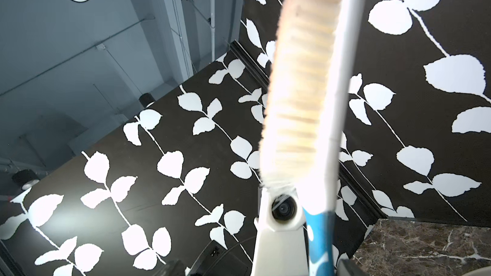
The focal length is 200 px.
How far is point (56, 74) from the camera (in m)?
2.179
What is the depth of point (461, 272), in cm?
46.9
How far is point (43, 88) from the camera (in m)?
2.201
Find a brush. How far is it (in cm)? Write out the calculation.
Position in the image: (317, 34)
Edges: (260, 142), (339, 149)
Apparent size = √((339 - 260)² + (149 - 142)²) = 79 px
Actual size ≈ 3.6 cm
Distance = focal length · actual size / apparent size = 200 · 3.6 / 79 = 9.1 cm
